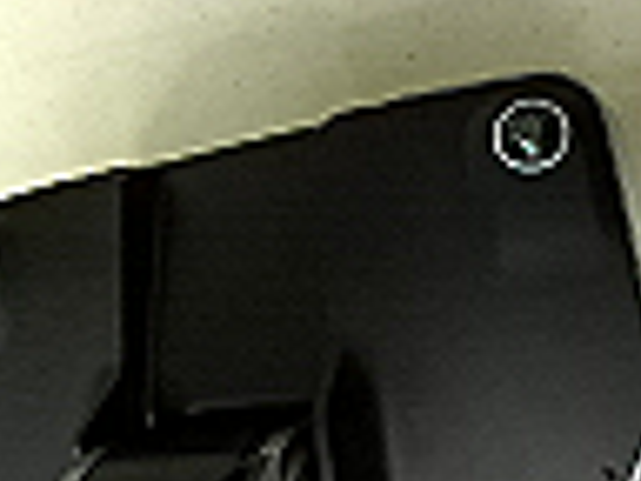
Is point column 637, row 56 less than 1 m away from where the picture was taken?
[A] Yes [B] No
A
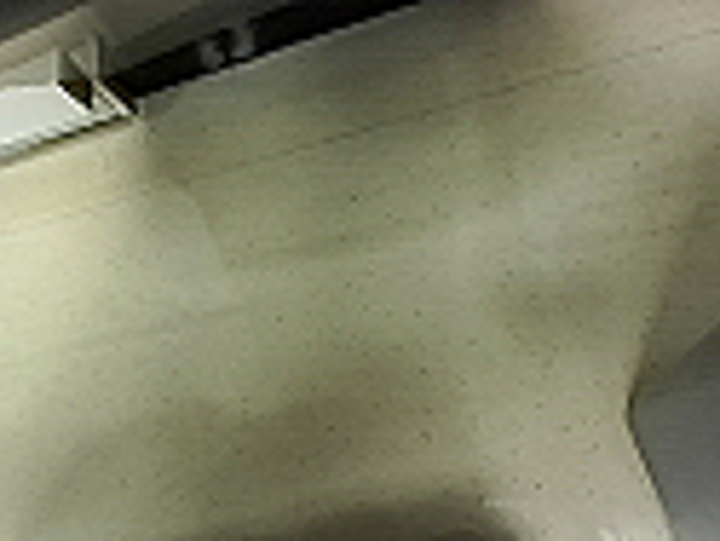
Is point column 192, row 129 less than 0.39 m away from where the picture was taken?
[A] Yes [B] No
B
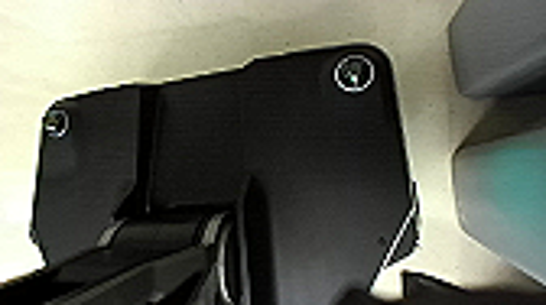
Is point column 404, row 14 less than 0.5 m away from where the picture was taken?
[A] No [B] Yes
A
